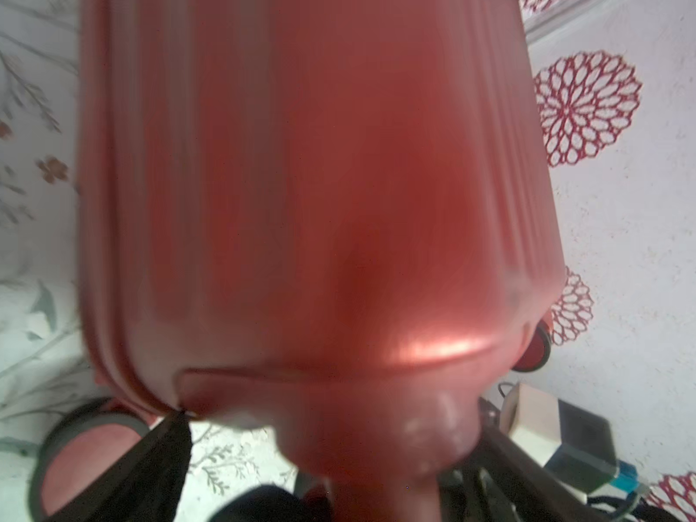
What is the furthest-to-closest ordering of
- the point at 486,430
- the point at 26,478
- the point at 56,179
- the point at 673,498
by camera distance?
the point at 673,498 → the point at 56,179 → the point at 26,478 → the point at 486,430

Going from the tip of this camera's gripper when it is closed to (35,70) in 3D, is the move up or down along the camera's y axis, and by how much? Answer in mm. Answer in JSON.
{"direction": "up", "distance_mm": 169}

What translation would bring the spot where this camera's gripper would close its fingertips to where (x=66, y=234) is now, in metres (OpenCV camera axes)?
(-0.180, -0.066, 0.085)

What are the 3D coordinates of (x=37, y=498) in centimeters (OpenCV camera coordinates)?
(-17.0, 12.3, 15.0)

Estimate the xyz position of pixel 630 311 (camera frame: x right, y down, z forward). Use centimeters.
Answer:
(51.6, 8.7, 56.7)

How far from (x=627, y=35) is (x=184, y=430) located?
2.752ft

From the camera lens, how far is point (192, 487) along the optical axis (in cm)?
21.7

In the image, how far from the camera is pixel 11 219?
0.532 feet

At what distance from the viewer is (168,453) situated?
7.7cm

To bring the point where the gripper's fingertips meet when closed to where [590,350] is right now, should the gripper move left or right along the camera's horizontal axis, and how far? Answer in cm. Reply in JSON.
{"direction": "right", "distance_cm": 48.2}

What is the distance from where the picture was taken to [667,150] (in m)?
0.53

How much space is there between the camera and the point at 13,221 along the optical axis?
6.42 inches

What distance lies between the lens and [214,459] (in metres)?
0.23

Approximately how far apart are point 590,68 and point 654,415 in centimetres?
60.9

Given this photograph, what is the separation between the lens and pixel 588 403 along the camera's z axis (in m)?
0.61

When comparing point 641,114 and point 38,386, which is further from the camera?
point 641,114

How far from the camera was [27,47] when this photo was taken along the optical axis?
0.589 ft

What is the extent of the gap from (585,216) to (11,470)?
0.81 metres

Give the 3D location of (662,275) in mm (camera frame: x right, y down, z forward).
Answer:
(546, 23, 540)

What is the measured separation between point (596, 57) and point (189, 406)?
0.82 metres

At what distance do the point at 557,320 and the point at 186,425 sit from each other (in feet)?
2.40

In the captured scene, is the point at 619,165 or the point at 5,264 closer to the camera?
the point at 5,264

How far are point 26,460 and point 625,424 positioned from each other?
0.84 m

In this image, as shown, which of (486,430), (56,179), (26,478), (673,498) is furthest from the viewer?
(673,498)

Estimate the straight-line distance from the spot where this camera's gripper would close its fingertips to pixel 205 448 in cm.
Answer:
19.4

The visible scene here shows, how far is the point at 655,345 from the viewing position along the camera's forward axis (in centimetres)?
54.9

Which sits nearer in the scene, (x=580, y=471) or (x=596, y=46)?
(x=580, y=471)
